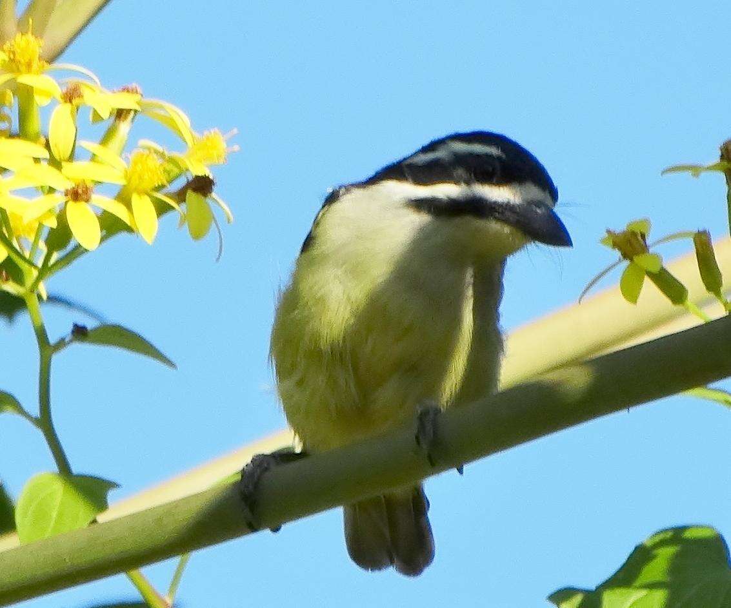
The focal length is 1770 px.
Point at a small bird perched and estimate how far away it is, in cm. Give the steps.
Position in the image: (406, 311)
Edge pixels: (348, 552), (476, 131)
Apparent size = sqrt((476 - 348)^2 + (552 - 131)^2) = 440 px
Actual size ≈ 8.4 cm
Distance from the camera = focal length * actual size / apparent size = 1770 * 8.4 / 440 = 33.8 cm
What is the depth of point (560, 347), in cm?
28.0
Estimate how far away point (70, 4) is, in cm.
28.4
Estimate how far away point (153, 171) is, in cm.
27.7
